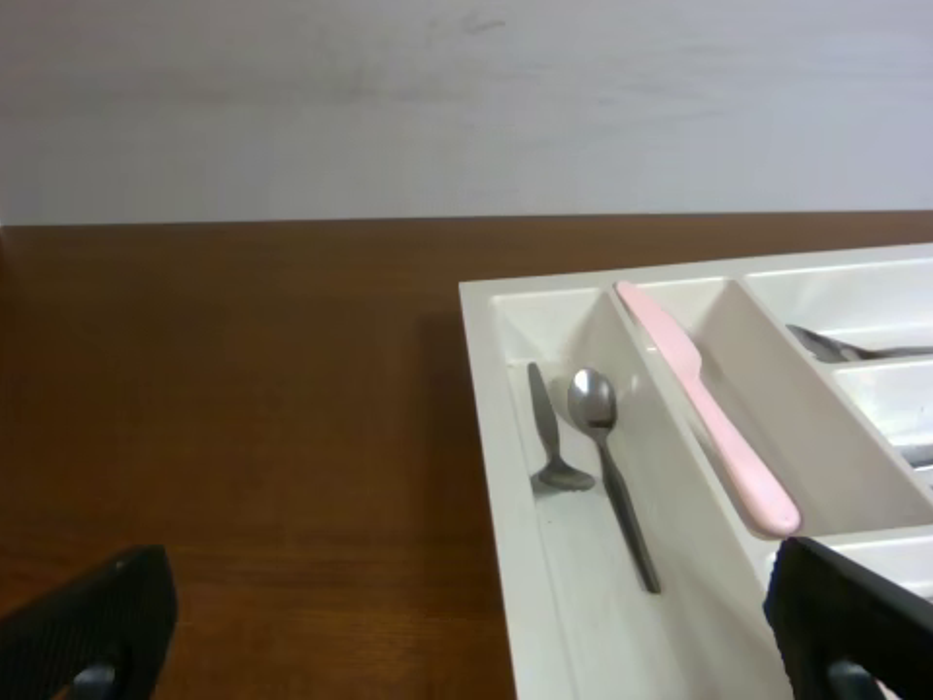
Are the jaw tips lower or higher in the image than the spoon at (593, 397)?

Lower.

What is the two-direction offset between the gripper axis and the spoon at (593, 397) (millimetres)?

68 millimetres to the right, then 115 millimetres down.

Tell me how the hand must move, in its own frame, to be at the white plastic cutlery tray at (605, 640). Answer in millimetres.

53 millimetres to the right, then 148 millimetres down, then 109 millimetres forward.

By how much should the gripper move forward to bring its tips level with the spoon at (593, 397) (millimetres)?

251 millimetres.

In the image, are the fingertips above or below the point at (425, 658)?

Above.

